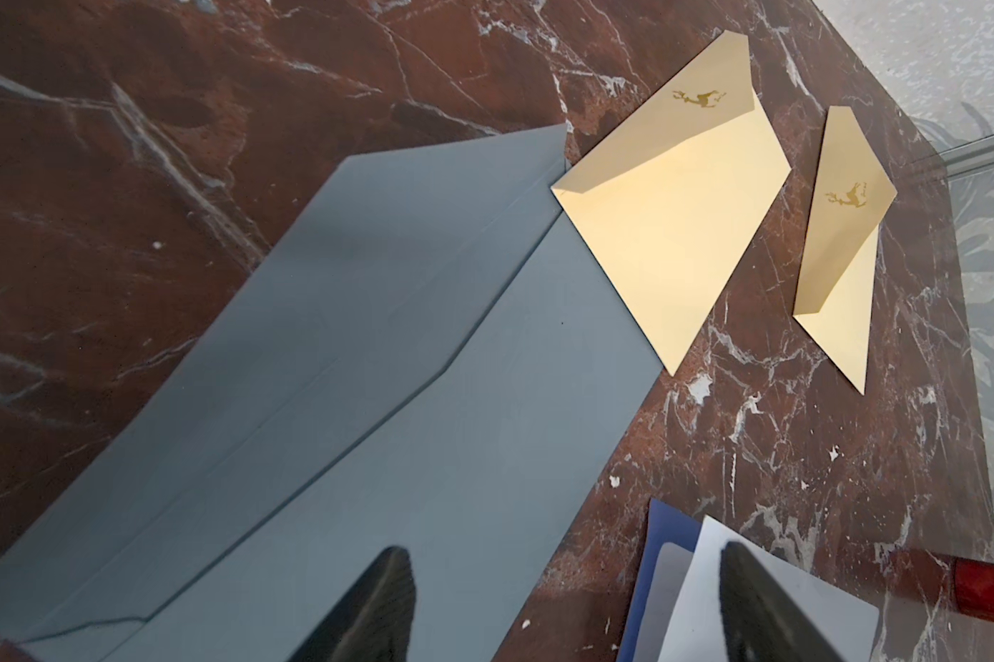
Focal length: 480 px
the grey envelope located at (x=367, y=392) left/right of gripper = left
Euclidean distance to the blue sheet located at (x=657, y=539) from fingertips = 6 in
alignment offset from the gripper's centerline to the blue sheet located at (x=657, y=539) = 2 in right, 4 in down
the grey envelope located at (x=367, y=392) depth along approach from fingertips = 3 in
